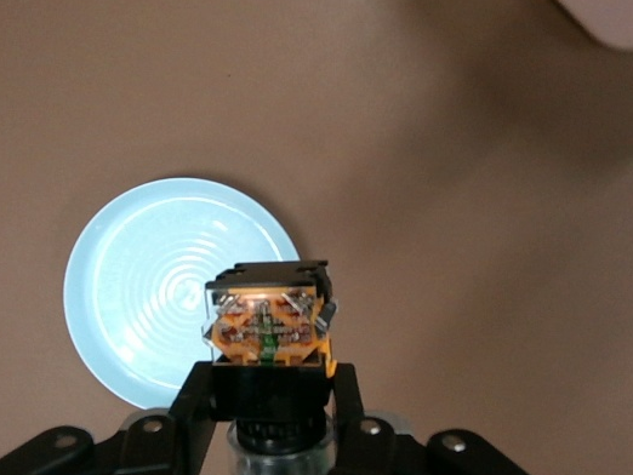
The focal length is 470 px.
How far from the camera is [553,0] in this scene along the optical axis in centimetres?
36.9

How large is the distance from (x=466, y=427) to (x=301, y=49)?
33.6cm

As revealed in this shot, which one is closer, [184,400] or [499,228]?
[184,400]

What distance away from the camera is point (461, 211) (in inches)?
14.98

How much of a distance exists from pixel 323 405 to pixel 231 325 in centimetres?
3.5

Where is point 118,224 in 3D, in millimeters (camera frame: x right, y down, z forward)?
(-153, -10, 357)

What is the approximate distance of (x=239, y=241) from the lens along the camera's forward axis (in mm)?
367

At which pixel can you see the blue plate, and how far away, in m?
(152,282), 0.366 m

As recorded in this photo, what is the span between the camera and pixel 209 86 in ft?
1.19

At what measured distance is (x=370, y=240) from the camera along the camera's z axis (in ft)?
1.24

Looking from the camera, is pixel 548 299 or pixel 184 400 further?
pixel 548 299

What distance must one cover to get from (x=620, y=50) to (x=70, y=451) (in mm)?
448

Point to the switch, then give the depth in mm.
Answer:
[268,328], 133 mm

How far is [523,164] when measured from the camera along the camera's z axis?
38.0cm

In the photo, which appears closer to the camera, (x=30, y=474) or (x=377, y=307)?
(x=30, y=474)

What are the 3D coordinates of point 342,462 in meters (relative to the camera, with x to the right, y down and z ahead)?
(0.005, 0.048, 0.100)

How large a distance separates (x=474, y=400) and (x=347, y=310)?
13.1 cm

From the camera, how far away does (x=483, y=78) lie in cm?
37.2

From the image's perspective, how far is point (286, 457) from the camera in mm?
133
